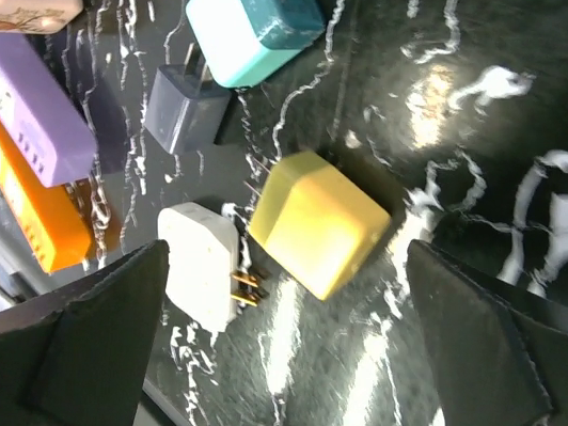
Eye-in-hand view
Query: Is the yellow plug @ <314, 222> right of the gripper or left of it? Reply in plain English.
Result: It's right for the yellow plug @ <314, 222>.
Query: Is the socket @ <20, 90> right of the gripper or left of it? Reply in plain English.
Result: It's left for the socket @ <20, 90>.
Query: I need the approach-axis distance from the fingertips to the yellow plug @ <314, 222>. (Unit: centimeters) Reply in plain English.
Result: Around 1.0 centimetres forward.
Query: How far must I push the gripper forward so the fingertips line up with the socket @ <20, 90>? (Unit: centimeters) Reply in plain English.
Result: Approximately 16.9 centimetres.
